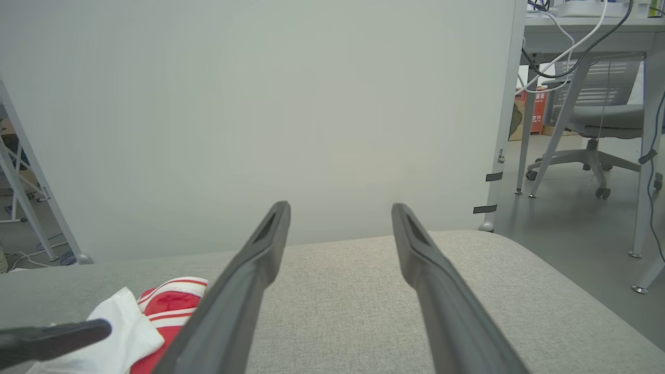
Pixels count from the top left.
Question: Tell me the distance from the camera to the plain pale partition wall at (259, 103).
Answer: Approx. 0.58 m

Question: Which is the more faraway one, the spot at (195, 119) or the grey swivel office chair at (598, 120)?
Answer: The grey swivel office chair at (598, 120)

Question: Which is nearer in depth, the spot at (136, 255) or the spot at (560, 234)?
Answer: The spot at (136, 255)

